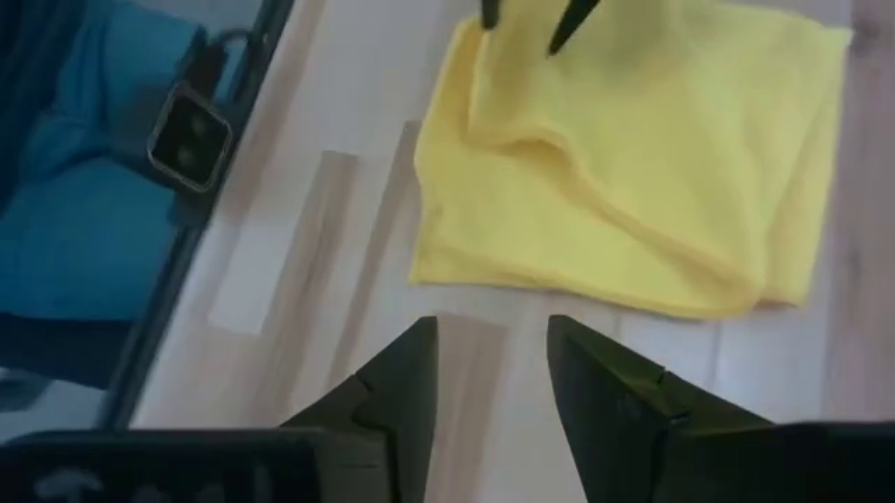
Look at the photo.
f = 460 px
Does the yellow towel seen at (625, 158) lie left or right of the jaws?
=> Right
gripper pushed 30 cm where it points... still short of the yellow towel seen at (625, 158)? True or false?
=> False
